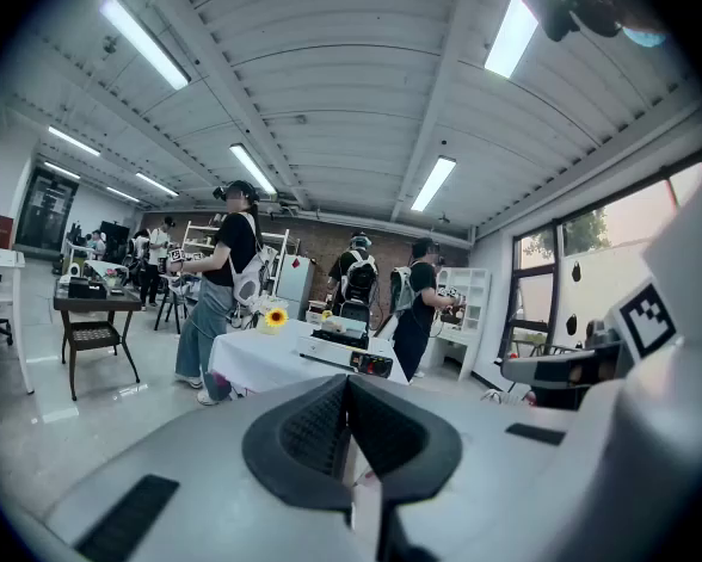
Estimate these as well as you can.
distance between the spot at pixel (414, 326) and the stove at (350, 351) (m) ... 1.0
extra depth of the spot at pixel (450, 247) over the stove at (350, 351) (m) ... 3.3
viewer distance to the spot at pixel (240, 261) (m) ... 1.0
